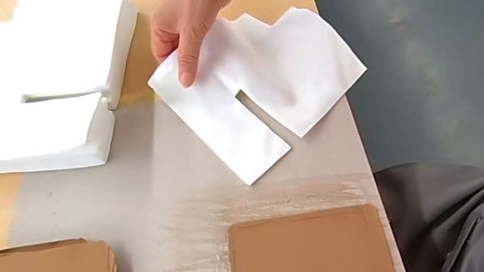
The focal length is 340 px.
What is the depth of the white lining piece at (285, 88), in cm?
40.2
